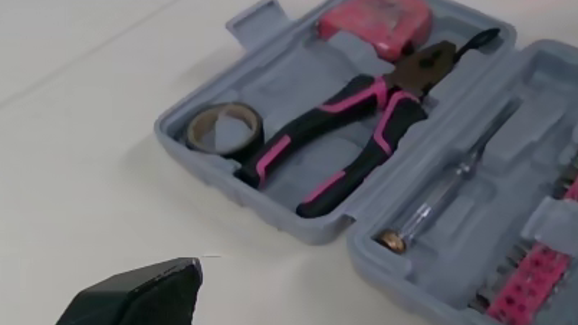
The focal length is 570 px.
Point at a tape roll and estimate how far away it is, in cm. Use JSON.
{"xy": [203, 137], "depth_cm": 30.9}
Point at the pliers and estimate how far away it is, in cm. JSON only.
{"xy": [394, 94], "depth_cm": 31.6}
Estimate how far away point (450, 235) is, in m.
0.268
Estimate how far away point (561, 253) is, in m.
0.251
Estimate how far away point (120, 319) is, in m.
0.070
